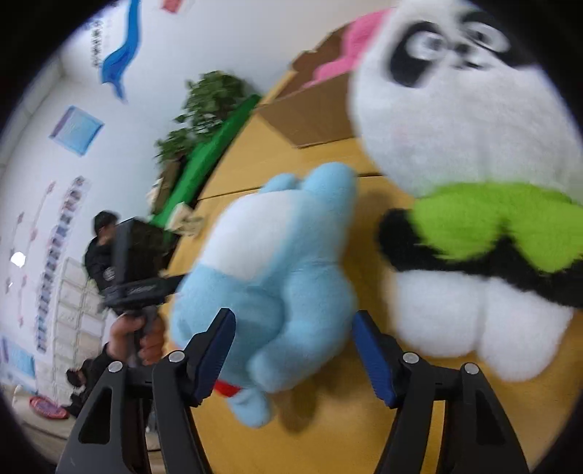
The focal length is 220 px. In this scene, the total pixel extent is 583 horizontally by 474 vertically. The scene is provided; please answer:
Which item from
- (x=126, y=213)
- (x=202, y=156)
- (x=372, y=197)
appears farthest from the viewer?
(x=126, y=213)

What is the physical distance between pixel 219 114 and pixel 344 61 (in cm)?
106.9

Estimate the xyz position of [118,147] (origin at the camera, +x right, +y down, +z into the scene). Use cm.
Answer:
(-182.5, -108.3, 163.3)

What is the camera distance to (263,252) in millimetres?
138

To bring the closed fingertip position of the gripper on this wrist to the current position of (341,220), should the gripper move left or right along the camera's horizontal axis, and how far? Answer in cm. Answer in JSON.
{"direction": "right", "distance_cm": 3.4}

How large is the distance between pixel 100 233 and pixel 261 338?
1.54 metres

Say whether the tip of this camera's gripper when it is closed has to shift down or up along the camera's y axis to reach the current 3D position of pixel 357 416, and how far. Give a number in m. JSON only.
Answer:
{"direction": "down", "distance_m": 0.088}

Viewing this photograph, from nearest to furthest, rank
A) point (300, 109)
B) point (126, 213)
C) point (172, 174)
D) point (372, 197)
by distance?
point (372, 197) → point (300, 109) → point (172, 174) → point (126, 213)

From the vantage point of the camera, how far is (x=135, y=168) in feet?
5.98

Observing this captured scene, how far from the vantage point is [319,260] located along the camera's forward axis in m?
0.14

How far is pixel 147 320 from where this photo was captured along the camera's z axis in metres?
0.23

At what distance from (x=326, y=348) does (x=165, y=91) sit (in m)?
1.96

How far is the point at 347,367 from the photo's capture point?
15.6 centimetres

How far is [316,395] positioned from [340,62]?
42.9cm

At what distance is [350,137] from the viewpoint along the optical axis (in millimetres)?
267

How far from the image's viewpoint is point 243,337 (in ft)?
0.42

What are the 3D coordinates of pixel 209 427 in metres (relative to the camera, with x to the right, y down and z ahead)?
(-0.114, 0.243, 0.220)

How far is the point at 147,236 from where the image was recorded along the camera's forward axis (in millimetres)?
257

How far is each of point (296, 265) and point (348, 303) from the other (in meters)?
0.04

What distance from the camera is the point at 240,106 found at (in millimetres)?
1079

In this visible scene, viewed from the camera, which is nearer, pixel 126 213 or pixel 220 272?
pixel 220 272

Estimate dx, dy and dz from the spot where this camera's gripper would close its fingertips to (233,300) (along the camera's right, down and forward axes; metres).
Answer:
(-0.038, -0.005, 0.005)

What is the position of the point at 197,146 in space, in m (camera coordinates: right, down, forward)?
(-0.783, -0.861, 1.582)

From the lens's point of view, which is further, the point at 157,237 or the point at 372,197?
the point at 157,237

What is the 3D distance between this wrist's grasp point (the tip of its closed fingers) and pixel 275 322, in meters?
0.01

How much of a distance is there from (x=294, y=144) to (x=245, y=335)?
0.31 metres

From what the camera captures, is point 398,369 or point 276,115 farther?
point 276,115
